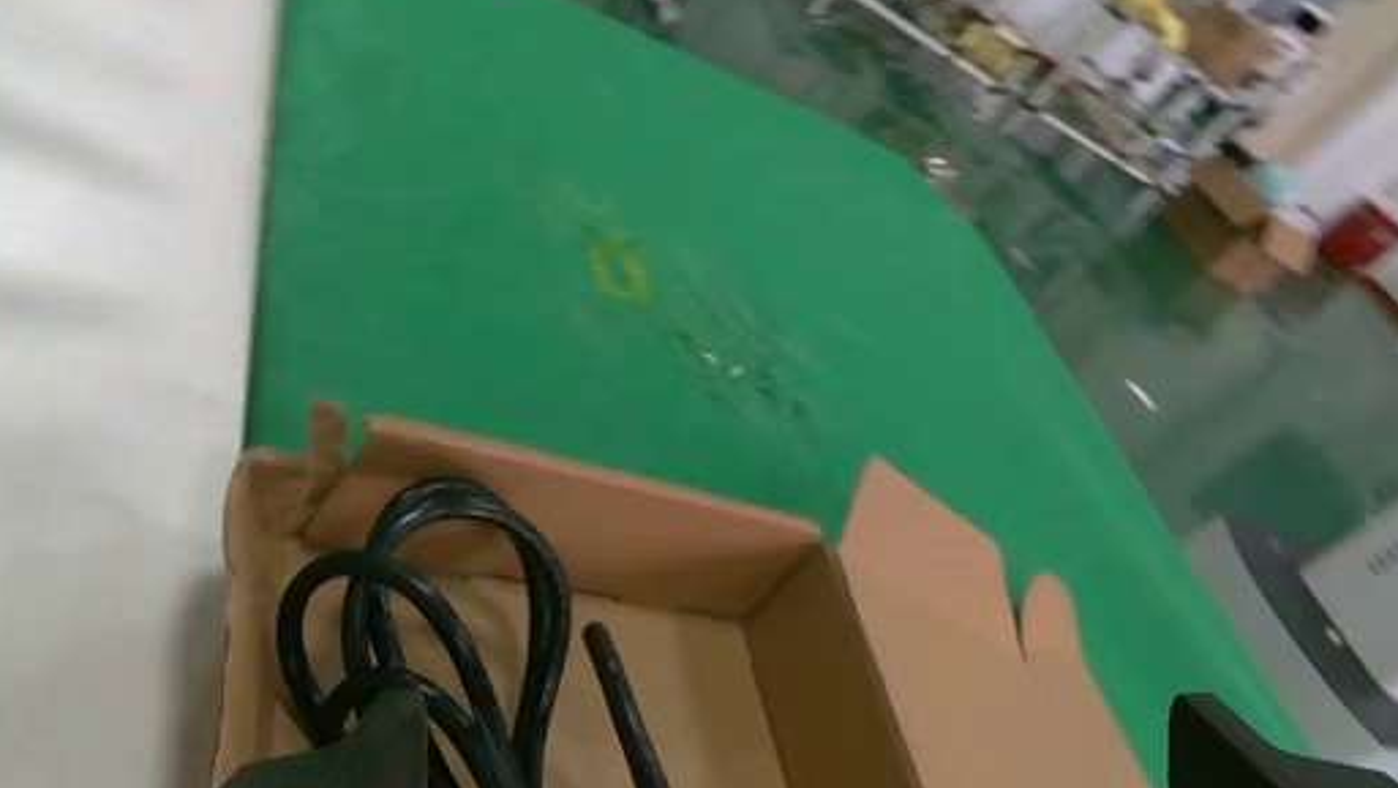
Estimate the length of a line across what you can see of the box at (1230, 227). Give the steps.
True size: about 61.0 cm
Endpoints: (1187, 191), (1285, 274)
Size in the image = sqrt((1285 - 1187)^2 + (274 - 191)^2) = 128 px
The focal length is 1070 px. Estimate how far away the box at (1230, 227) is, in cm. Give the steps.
Distance = focal length * true size / size in the image = 1070 * 61.0 / 128 = 509.9 cm
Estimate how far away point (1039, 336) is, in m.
0.825
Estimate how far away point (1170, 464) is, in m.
3.109
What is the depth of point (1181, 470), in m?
3.125
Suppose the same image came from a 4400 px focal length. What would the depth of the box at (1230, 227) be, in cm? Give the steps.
Distance = focal length * true size / size in the image = 4400 * 61.0 / 128 = 2096.9 cm
